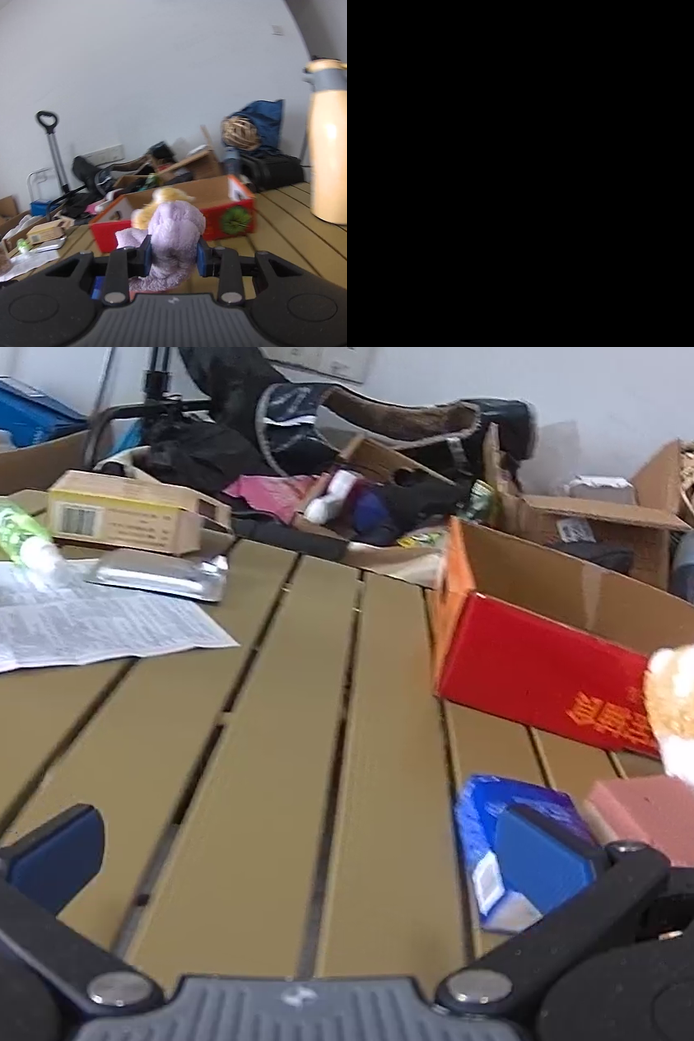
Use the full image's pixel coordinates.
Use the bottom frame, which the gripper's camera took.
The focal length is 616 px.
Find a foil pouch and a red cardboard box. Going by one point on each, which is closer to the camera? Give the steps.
Foil pouch: at (160, 575), depth ≈ 42.7 cm
Red cardboard box: at (538, 662), depth ≈ 35.4 cm
Depths: 35.4 < 42.7
Closer to the camera: red cardboard box
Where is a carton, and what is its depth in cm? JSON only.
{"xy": [135, 518], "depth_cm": 46.4}
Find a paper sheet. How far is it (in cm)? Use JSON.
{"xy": [45, 637], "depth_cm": 33.1}
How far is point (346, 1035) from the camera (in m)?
0.05
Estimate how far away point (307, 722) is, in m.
0.32
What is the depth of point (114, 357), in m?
1.02
